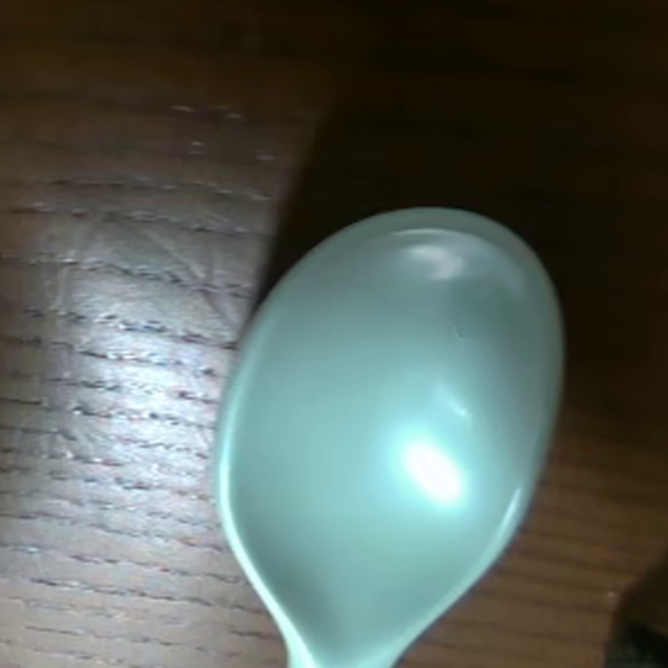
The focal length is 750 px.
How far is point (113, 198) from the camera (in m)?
0.07
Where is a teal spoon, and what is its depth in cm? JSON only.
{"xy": [395, 379], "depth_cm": 7.0}
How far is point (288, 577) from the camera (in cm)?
8.4
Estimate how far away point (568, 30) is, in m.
0.06
